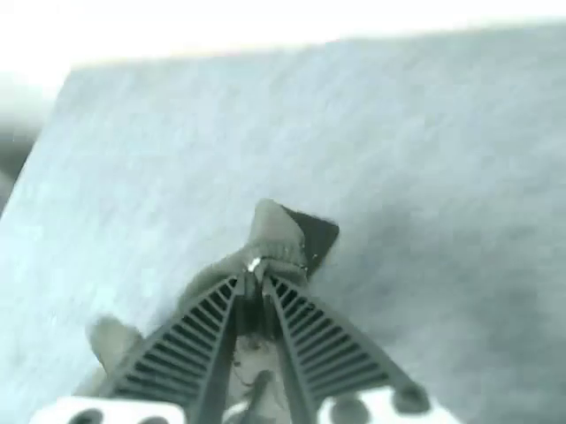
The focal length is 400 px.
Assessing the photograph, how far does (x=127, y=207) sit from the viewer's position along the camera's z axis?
424 mm

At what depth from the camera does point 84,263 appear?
0.41m

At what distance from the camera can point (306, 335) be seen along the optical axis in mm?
100

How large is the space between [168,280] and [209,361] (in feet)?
0.97

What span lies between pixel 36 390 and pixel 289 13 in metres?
0.46

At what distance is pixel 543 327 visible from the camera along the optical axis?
0.28 metres

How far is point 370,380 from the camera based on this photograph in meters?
0.08

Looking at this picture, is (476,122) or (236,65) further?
(236,65)

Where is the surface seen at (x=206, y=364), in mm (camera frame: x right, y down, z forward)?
(-17, 34, 91)

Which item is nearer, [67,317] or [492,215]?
[492,215]

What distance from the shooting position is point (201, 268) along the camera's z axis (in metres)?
0.37

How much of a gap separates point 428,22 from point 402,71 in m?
0.06

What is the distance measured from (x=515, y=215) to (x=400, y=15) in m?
0.25

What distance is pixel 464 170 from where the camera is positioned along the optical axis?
0.35 m

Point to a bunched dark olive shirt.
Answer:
(283, 234)

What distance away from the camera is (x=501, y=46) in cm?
39.4

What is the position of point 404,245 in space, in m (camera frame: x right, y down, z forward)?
(0.102, 0.027, 0.331)

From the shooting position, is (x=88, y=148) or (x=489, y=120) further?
(x=88, y=148)

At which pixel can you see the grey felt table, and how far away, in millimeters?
(441,159), 357 millimeters
